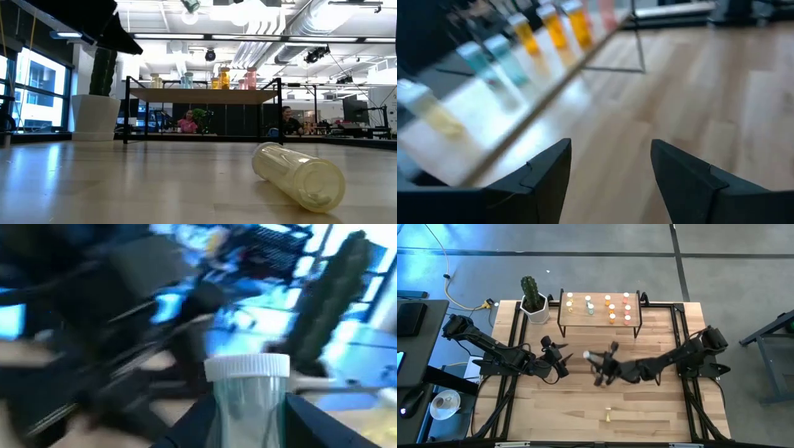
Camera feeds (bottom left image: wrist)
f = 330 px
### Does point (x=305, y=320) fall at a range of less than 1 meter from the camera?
yes

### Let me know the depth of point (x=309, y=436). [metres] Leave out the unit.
0.074

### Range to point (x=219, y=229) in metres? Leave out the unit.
3.209

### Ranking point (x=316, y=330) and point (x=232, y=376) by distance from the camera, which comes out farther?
point (x=316, y=330)

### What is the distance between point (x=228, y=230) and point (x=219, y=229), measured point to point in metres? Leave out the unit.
0.082

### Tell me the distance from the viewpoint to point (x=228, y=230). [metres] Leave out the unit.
3.224

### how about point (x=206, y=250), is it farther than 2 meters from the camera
yes

